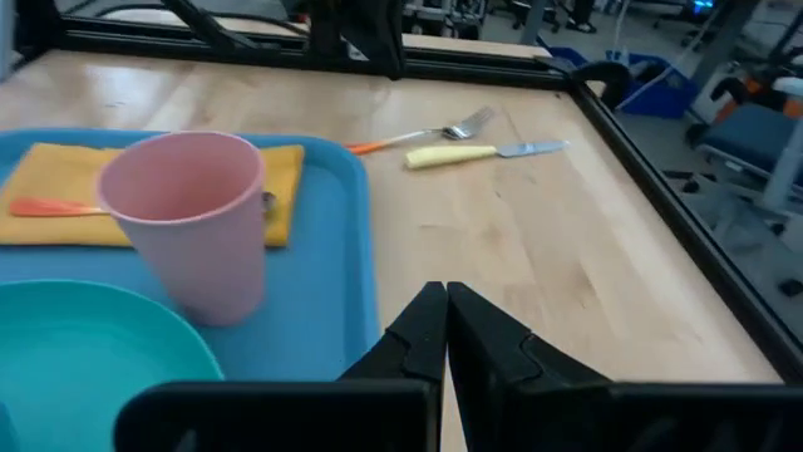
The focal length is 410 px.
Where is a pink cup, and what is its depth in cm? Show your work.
Location: (180, 186)
Endpoints: (181, 132), (181, 306)
Size in the image = 306 − 132 = 174 px
Real size ≈ 10.6 cm
Depth = focal length × real size / size in the image = 410 × 10.6 / 174 = 25.0 cm
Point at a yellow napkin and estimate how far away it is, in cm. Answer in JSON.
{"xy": [59, 168], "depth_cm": 34.7}
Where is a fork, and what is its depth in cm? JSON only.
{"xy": [458, 132], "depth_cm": 48.9}
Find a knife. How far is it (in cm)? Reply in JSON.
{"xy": [433, 156], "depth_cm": 43.6}
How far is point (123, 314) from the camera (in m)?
0.246
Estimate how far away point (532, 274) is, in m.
0.343
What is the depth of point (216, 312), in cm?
25.9
